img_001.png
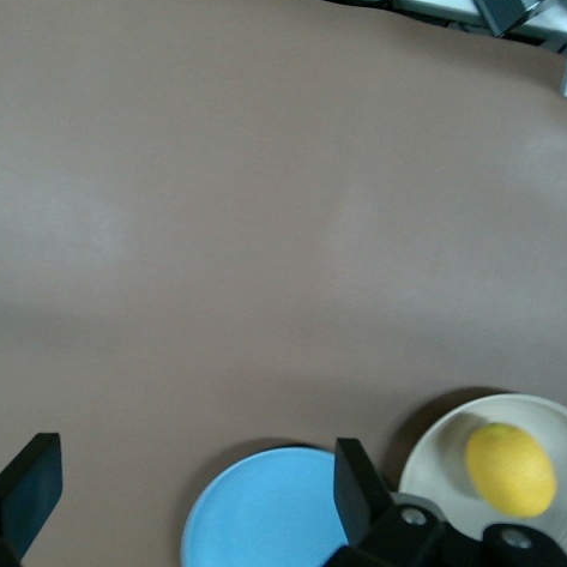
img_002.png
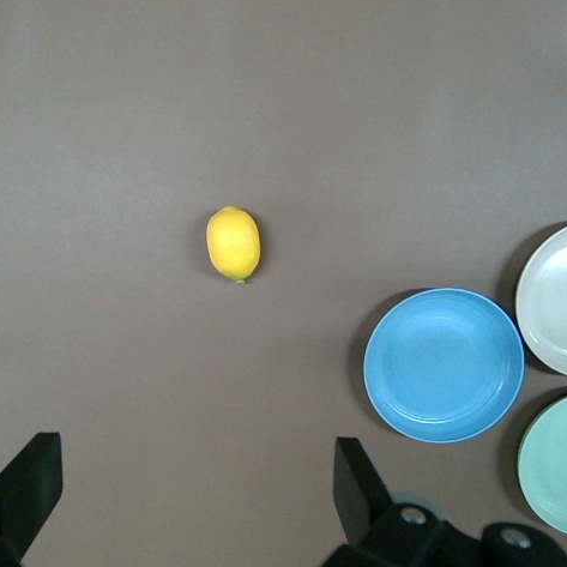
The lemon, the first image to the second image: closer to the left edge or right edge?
left edge
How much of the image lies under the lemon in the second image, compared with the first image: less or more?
more
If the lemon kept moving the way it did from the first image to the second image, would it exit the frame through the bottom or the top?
the top
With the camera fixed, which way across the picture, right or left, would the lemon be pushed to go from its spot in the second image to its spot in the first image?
right
